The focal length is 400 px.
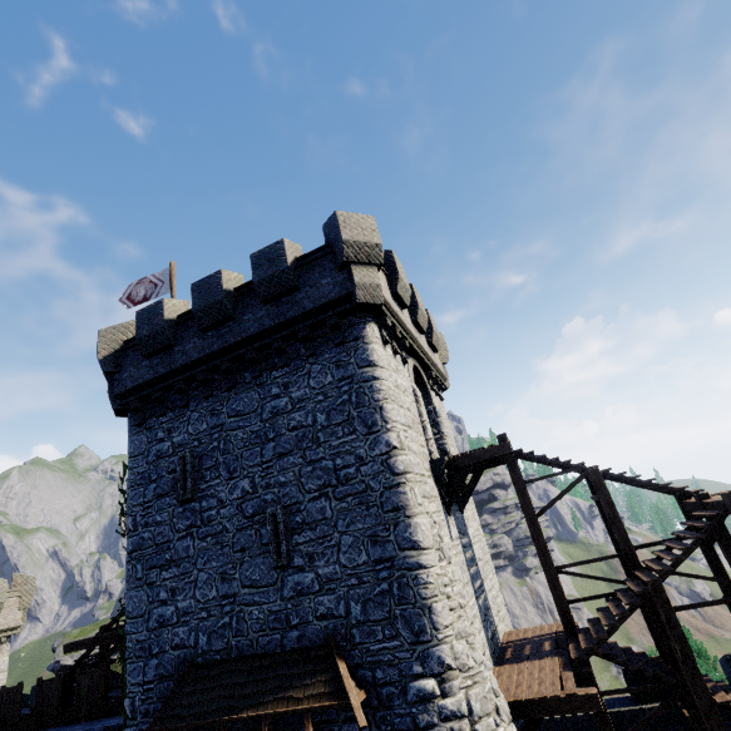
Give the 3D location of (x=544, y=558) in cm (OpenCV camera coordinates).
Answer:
(554, 598, 1213)

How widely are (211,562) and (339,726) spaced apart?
531cm

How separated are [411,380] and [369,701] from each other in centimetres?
914

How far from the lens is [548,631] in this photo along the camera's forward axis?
1316cm

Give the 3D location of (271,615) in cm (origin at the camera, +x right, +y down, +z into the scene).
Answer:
(-246, 654, 1046)

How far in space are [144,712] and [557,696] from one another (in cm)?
1080

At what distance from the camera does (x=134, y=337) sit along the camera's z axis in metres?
15.3

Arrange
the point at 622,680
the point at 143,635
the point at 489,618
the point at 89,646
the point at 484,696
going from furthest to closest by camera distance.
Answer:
the point at 622,680
the point at 89,646
the point at 489,618
the point at 143,635
the point at 484,696

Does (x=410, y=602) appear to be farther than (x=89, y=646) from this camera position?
No

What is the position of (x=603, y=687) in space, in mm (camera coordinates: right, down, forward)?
(40379, 54703, 65916)

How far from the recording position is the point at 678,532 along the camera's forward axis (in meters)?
10.9

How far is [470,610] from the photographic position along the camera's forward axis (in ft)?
36.6

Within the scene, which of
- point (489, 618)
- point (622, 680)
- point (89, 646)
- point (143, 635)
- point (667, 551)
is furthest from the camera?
point (622, 680)

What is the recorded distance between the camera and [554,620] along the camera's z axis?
3035 inches

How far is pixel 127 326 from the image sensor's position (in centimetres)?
1586

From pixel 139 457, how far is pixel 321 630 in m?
8.58

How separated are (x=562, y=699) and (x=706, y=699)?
335 centimetres

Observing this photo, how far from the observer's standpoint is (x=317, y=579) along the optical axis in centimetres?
1026

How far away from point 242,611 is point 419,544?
5.28 meters

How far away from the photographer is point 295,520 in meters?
11.0

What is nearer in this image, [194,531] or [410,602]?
[410,602]

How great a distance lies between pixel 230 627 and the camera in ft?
35.5

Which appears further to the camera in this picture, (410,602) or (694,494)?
(694,494)
